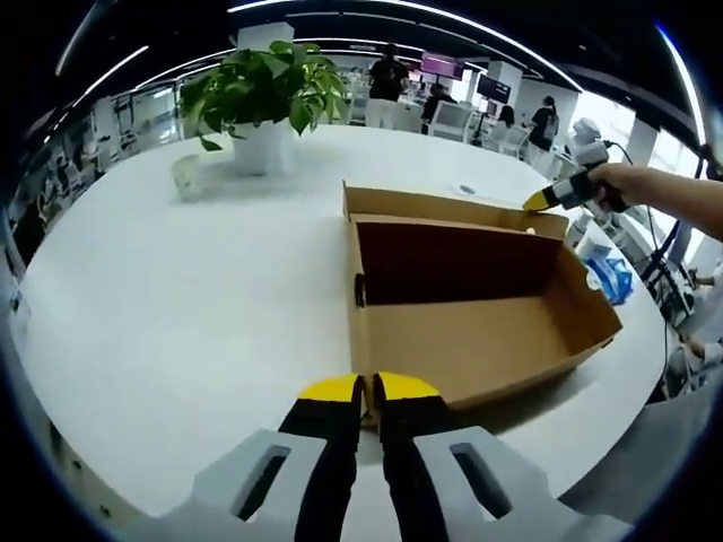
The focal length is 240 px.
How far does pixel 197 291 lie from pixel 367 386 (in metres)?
0.245

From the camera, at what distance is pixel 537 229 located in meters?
0.313

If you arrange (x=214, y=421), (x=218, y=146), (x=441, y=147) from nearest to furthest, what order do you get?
1. (x=214, y=421)
2. (x=218, y=146)
3. (x=441, y=147)

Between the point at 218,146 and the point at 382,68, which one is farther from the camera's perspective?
the point at 382,68

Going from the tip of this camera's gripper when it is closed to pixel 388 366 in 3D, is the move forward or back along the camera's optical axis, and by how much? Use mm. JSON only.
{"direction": "forward", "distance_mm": 74}

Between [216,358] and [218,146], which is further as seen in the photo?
[218,146]

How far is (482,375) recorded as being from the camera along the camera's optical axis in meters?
0.199

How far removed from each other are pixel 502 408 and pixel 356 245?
0.208 m

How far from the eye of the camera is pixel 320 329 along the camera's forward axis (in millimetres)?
228

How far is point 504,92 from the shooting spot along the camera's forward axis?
8.338ft

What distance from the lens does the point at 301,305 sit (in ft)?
0.801

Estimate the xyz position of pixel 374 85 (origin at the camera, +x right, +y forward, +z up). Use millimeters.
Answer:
(42, 2097, 2056)

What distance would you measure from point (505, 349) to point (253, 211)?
1.357 feet

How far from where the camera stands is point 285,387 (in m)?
0.180

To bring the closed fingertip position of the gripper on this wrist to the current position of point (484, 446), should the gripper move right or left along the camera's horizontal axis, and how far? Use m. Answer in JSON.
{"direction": "right", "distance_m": 0.036}

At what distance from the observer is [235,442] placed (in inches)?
5.31

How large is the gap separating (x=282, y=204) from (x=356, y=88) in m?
2.799

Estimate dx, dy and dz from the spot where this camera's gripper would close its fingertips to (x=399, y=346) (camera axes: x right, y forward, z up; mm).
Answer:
(29, 92, -22)

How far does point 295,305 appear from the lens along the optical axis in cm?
24.3

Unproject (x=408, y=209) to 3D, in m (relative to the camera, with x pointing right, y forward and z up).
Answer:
(0.059, 0.363, 0.093)

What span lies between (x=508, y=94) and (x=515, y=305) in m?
4.149

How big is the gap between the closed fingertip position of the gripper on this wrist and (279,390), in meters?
0.107

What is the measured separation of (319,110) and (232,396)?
1.594 ft

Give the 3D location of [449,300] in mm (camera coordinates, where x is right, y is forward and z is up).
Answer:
(89, 262, -36)

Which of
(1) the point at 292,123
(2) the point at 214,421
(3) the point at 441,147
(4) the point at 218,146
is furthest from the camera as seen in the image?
(3) the point at 441,147

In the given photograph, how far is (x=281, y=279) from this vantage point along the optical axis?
265 mm

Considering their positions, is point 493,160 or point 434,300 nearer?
point 434,300
